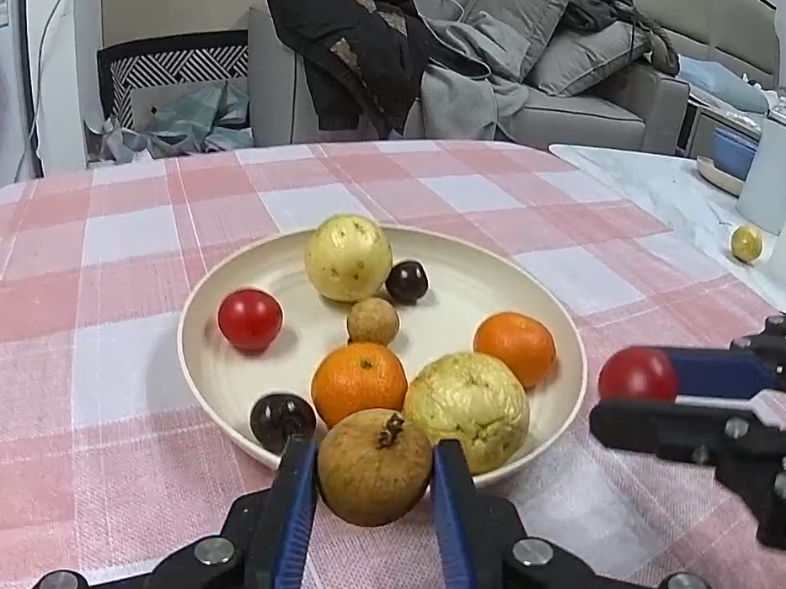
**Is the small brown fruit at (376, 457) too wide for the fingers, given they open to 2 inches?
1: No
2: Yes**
1

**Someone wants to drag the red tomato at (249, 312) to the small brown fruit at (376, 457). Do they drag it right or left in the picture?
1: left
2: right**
2

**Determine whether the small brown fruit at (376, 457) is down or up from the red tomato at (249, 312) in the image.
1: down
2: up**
1

